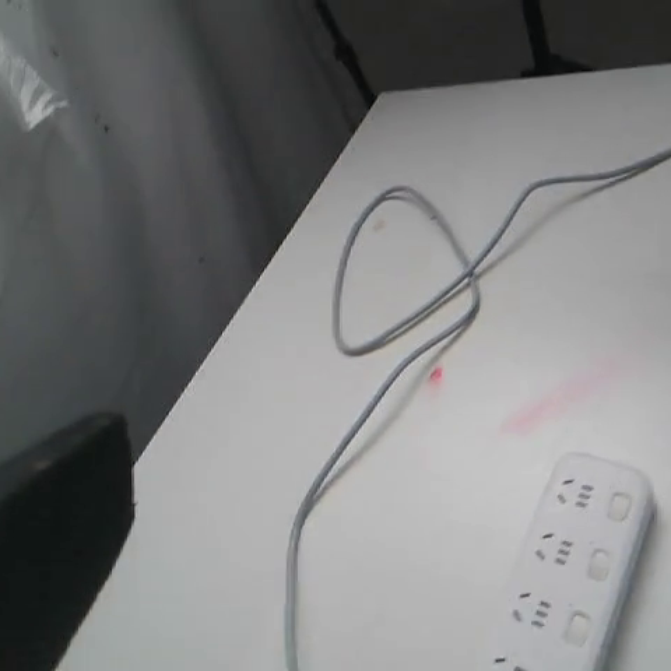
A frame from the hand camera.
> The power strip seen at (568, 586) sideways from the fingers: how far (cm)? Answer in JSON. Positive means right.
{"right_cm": 10.5}
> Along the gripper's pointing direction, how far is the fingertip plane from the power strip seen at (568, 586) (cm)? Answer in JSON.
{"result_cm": 26.2}
